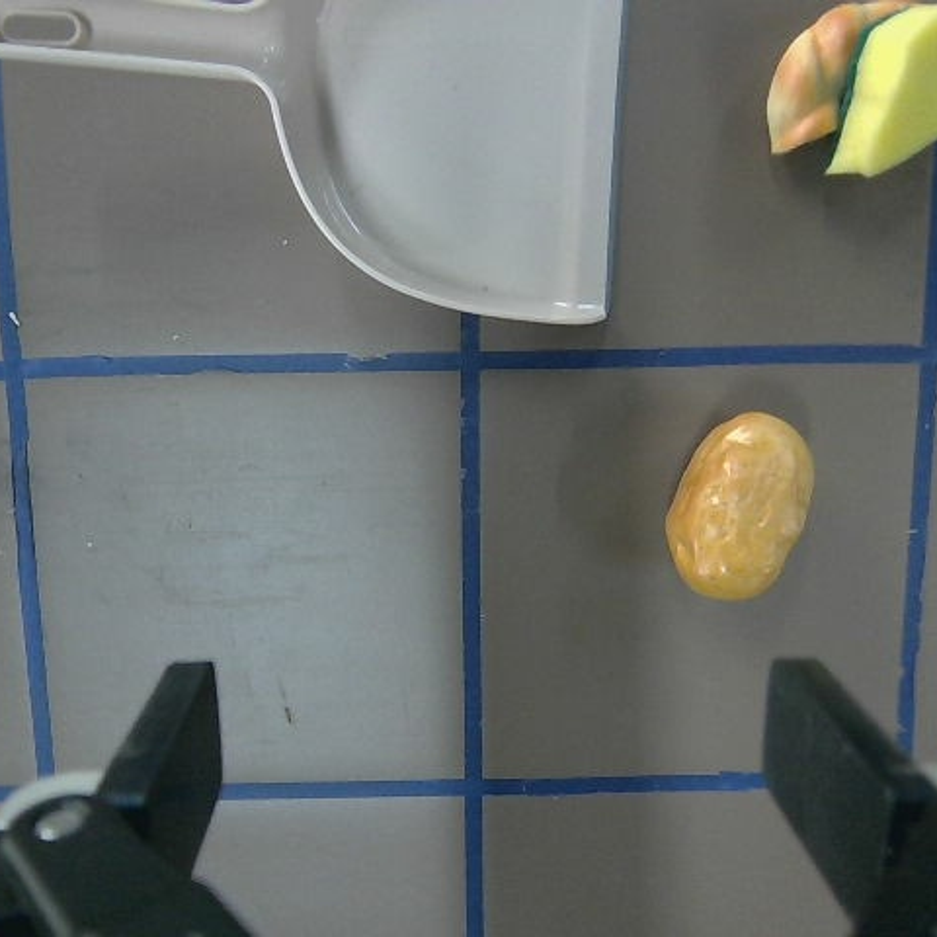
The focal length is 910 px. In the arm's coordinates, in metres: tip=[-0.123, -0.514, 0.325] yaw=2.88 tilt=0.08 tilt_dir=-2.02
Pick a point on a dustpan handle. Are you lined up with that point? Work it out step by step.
Dustpan handle: pixel (168, 38)
Spot straight below the gripper: (453, 462)
Gap right in the picture ≈ -0.124 m
Gap up in the picture ≈ 0.198 m
Picture right, in the arm's axes = (cos(yaw), sin(yaw)) = (cos(2.88), sin(2.88)) = (-0.966, 0.259)
Picture up, in the arm's axes = (-sin(yaw), cos(yaw)) = (-0.259, -0.966)
Move = gap right · picture right + gap up · picture up = -0.124 · (-0.966, 0.259) + 0.198 · (-0.259, -0.966) = (0.069, -0.223) m
New position = tip + move = (-0.123, -0.514) + (0.069, -0.223) = (-0.054, -0.737) m
Length of the move = √(0.069² + (-0.223)²) = 0.233 m
Lined up (within 0.02 m)? 0.233 ≥ 0.02, so no
